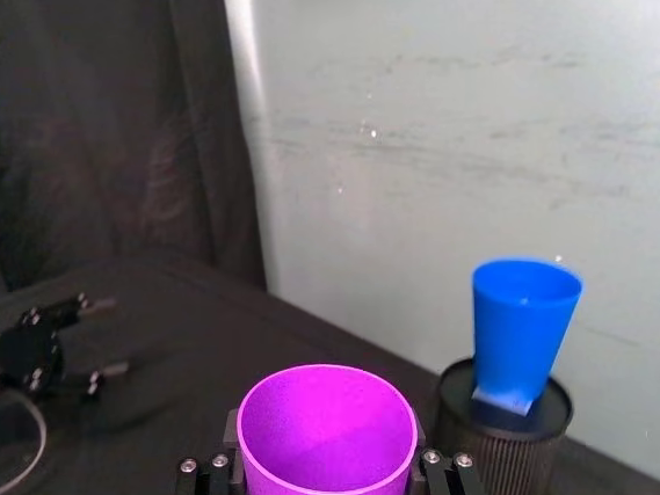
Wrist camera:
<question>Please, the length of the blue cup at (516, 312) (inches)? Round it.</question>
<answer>About 4 in.</answer>
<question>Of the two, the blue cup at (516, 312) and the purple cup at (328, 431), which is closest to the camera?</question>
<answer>The purple cup.</answer>
